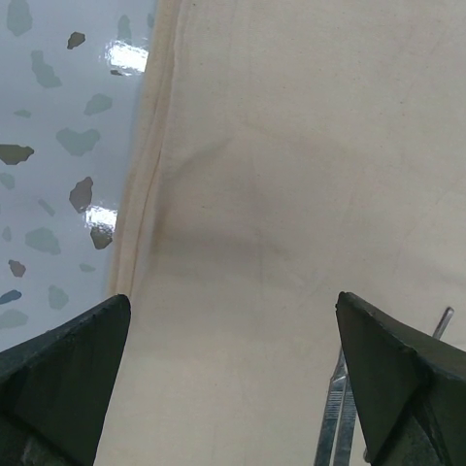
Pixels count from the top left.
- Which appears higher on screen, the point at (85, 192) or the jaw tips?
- The point at (85, 192)
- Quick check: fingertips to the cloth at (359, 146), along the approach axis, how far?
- 0.097m
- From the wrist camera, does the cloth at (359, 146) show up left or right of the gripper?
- Right
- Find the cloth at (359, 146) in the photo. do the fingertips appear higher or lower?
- Lower
